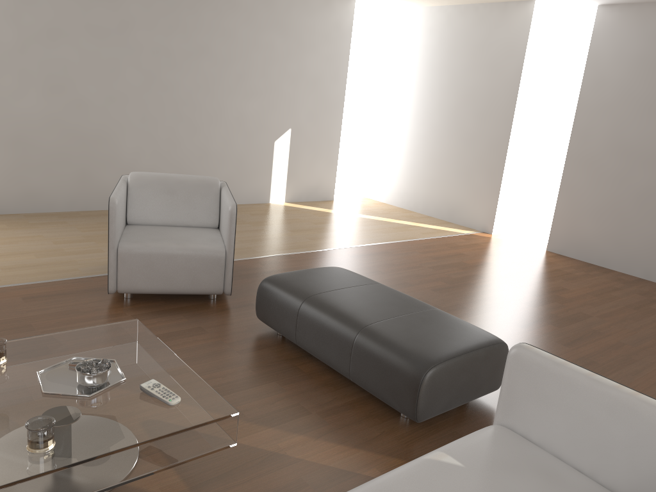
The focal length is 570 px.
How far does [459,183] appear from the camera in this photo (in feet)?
23.1

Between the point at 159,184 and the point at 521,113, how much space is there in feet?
14.1

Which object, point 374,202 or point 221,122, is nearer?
point 221,122

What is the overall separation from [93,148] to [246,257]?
2126 mm

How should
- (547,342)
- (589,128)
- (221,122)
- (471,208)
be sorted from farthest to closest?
(471,208)
(221,122)
(589,128)
(547,342)

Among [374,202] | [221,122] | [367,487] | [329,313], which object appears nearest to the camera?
[367,487]

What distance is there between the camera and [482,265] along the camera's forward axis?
209 inches

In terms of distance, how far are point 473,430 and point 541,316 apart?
72.5 inches

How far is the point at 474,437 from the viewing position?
179 cm

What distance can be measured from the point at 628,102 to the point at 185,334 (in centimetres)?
469

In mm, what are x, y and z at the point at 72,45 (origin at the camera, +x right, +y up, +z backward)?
(-2362, 1858, -5256)

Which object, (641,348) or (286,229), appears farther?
(286,229)

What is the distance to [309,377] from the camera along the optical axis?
112 inches

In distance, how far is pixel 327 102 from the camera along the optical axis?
7301mm

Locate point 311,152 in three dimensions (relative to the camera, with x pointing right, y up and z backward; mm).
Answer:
(-219, 1213, -7342)

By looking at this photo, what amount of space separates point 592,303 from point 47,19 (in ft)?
17.3

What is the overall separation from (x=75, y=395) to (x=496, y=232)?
5666 mm

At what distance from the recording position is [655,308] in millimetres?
4586

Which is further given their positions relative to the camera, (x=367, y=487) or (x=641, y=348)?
(x=641, y=348)

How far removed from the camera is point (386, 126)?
7888 mm

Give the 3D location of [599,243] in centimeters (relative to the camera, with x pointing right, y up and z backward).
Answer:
(275, 3, -575)

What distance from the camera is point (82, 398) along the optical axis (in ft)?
6.30

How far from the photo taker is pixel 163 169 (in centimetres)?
613
